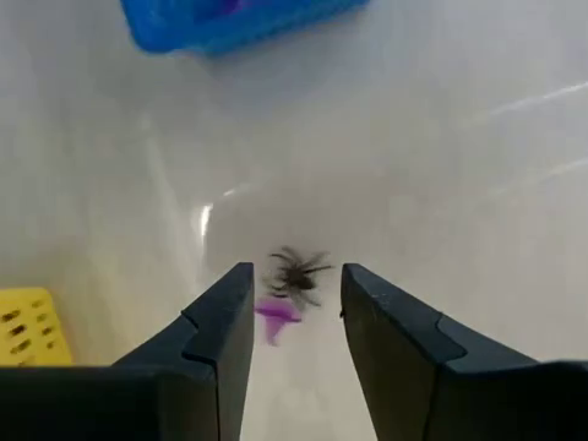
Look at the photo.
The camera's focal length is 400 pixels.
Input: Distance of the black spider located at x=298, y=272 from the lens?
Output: 19.9 cm
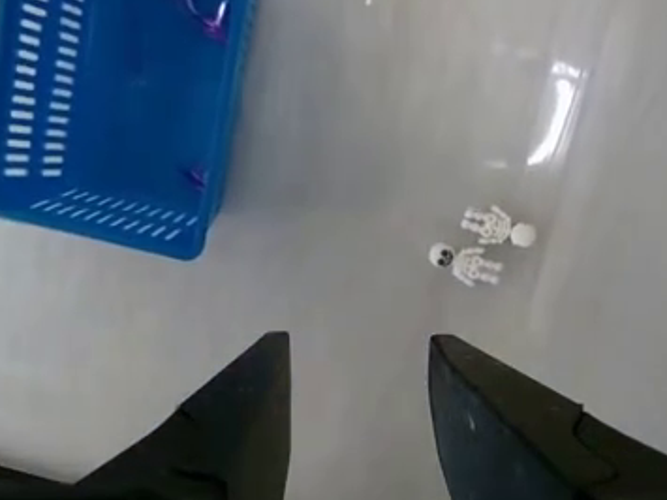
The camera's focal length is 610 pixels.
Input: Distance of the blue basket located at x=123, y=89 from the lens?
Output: 31.6 cm
